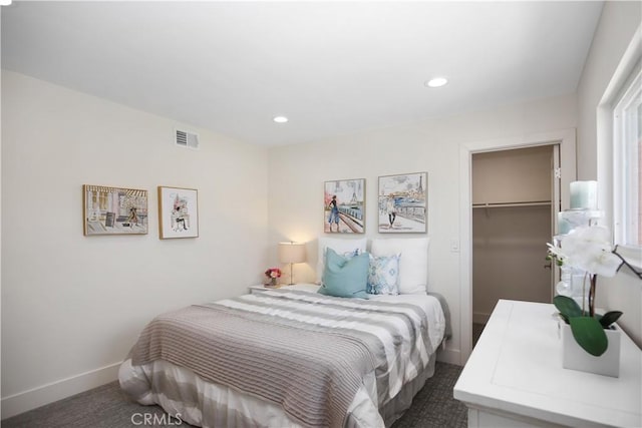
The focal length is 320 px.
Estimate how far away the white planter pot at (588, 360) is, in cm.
94.4
